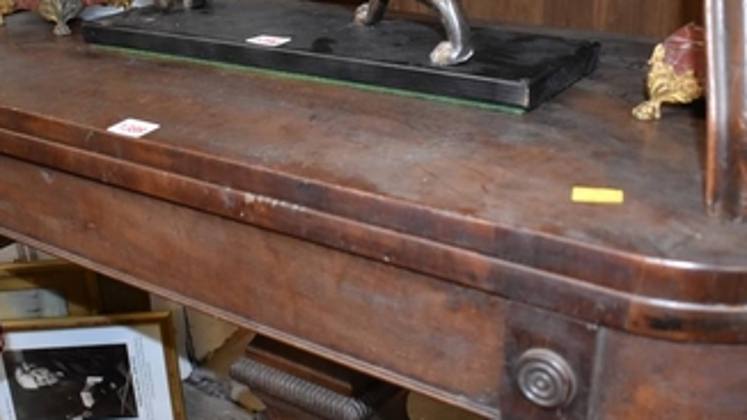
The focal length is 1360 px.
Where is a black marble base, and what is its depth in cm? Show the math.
Location: (354, 49)
Opposite edges: (88, 21), (587, 72)
Size in pixels = sqrt((587 - 88)^2 + (72 - 21)^2) = 502 px
Actual size: about 48.3 cm
Depth = focal length * actual size / size in pixels = 1360 * 48.3 / 502 = 130.9 cm
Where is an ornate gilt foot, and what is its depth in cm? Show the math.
Location: (667, 86)
Opposite edges: (638, 118), (683, 70)
Size in pixels = sqrt((683 - 638)^2 + (118 - 70)^2) = 66 px
Actual size: about 5.5 cm
Depth = focal length * actual size / size in pixels = 1360 * 5.5 / 66 = 113.3 cm
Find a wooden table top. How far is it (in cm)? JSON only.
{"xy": [420, 189], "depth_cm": 104.3}
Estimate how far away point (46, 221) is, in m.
1.321
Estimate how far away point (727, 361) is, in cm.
96.0
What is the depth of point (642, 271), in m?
0.937
